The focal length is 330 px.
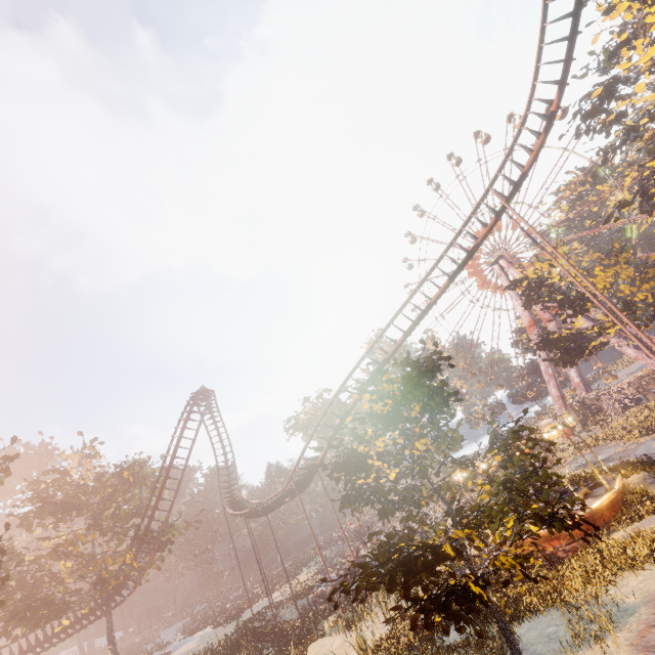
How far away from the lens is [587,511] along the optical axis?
50.8 ft

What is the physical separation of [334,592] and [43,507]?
34.3 meters

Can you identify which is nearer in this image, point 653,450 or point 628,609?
point 628,609

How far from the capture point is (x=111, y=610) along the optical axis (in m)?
29.3

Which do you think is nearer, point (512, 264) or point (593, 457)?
point (593, 457)

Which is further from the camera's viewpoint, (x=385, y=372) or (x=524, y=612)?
(x=524, y=612)

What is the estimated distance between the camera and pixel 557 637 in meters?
8.87

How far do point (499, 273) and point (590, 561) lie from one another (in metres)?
48.7

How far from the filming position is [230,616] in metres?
40.0

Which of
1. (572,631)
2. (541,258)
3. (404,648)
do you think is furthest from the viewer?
(541,258)

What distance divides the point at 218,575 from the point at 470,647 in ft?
293

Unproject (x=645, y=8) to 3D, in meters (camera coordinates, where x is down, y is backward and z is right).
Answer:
(-24.96, -25.64, 24.88)

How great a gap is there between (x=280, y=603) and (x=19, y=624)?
846 inches

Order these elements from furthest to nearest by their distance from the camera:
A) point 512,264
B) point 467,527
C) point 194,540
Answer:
point 194,540 → point 512,264 → point 467,527

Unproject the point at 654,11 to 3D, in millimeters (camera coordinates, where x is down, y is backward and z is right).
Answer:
(-24478, -25391, 25351)

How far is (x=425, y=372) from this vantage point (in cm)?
757

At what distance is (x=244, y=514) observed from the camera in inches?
1186

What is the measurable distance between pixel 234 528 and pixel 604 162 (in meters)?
93.3

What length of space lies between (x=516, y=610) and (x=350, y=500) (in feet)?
29.1

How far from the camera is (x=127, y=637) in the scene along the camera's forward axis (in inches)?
3041

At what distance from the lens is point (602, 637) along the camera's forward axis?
8.01 m

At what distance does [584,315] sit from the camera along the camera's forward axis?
44.1 m

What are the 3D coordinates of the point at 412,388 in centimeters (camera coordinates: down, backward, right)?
(137, -739, 193)
